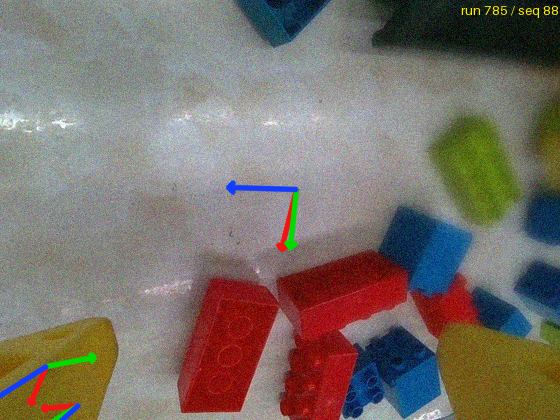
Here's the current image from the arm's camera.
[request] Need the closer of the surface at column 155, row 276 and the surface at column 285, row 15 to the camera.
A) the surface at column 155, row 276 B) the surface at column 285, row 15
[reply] B)
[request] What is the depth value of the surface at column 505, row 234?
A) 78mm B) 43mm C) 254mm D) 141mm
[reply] C)
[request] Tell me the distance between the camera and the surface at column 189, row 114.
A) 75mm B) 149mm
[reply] B)
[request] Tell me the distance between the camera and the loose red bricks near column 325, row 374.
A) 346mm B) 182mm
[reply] B)
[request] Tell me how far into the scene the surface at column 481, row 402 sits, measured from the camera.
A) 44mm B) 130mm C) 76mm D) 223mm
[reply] C)
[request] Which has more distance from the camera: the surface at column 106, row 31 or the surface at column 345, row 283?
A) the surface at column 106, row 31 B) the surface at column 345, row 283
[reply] B)
